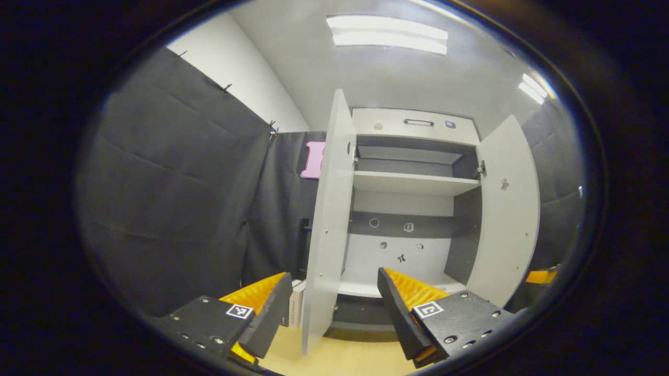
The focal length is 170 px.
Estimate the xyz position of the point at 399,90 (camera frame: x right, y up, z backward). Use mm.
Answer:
(850, 1496, -1685)

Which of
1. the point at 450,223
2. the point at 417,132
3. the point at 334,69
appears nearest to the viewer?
the point at 417,132

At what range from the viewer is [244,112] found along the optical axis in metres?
1.156

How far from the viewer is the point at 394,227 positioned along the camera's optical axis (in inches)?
27.20

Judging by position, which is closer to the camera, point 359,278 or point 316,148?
point 359,278

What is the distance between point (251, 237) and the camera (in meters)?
0.875

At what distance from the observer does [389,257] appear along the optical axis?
0.664 m

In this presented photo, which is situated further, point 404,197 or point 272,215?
point 272,215

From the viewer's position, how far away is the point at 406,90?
1656 millimetres

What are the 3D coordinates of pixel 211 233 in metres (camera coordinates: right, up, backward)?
(-0.816, -0.324, -0.861)

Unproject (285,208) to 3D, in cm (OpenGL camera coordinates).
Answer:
(-27.4, -11.4, -91.5)

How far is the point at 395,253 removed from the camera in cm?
66.1

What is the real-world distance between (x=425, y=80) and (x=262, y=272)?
103.99 inches

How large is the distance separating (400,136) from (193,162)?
115.0 centimetres

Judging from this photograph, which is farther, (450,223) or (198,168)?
(198,168)

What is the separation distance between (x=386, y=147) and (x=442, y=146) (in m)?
0.224

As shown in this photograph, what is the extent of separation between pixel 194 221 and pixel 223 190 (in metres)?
0.334

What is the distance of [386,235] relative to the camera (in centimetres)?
69.3

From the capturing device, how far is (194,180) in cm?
78.1

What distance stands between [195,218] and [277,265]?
2.033 ft

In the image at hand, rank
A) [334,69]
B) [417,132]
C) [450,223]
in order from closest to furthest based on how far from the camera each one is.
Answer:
[417,132] < [450,223] < [334,69]

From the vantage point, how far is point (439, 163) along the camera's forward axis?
2.230 feet

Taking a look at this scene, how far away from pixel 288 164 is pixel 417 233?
84.0 centimetres
